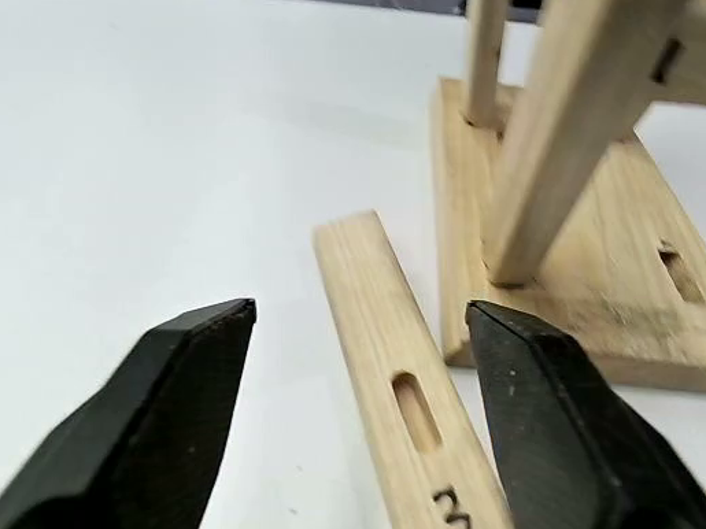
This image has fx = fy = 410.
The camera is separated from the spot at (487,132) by 27 centimetres.
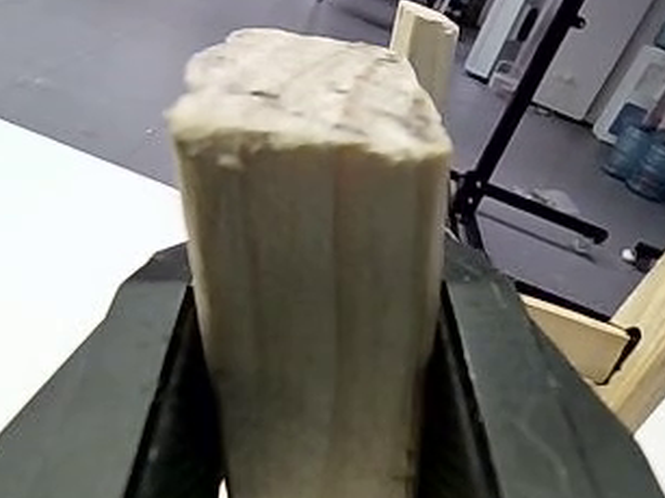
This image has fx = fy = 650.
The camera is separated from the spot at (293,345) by 7 centimetres.
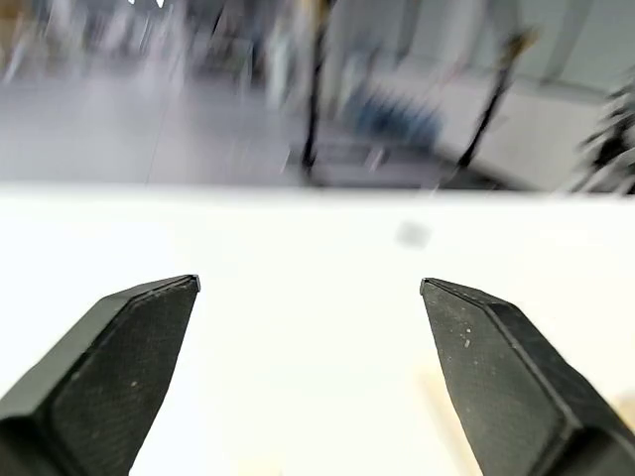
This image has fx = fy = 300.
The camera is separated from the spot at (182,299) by 9 centimetres.
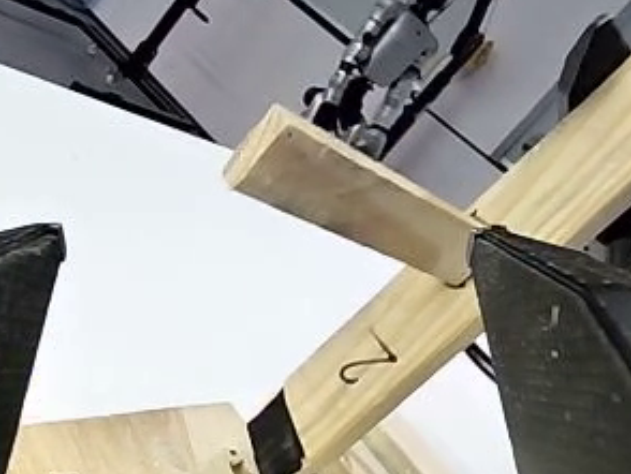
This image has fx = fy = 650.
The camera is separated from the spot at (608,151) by 25 centimetres.
